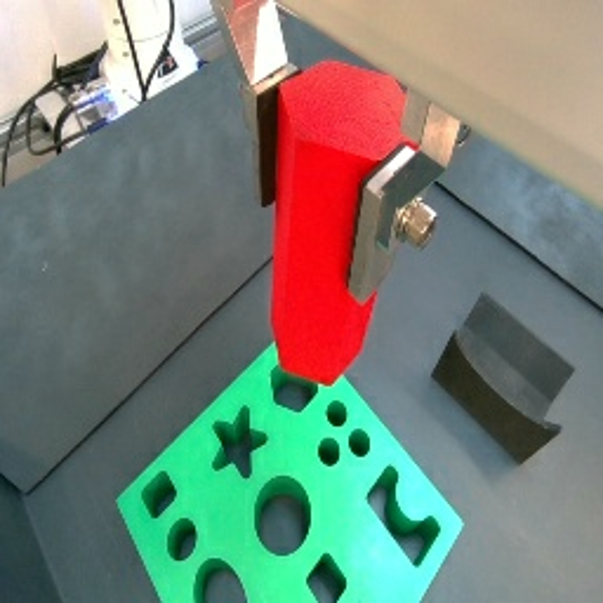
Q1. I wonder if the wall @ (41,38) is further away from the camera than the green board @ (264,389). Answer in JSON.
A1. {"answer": true}

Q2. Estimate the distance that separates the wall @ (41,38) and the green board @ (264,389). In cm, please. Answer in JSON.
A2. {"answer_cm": 64.3}

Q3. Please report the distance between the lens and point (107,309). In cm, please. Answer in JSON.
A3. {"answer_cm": 41.2}

